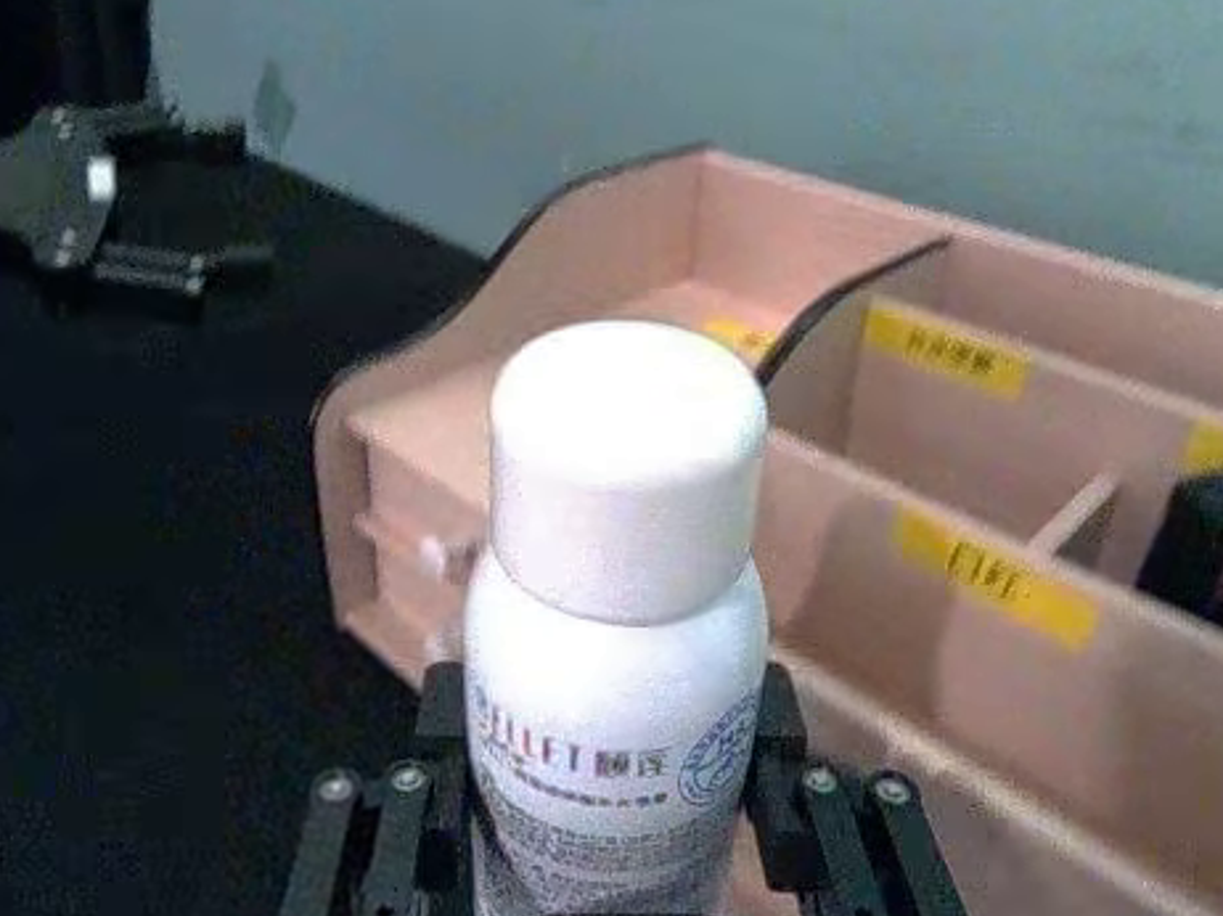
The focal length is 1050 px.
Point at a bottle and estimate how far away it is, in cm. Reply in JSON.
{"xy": [618, 536], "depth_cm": 11.3}
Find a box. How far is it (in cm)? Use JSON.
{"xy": [988, 705], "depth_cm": 25.8}
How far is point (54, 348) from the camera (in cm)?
55.3
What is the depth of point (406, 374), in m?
0.34
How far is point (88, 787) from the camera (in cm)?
30.5
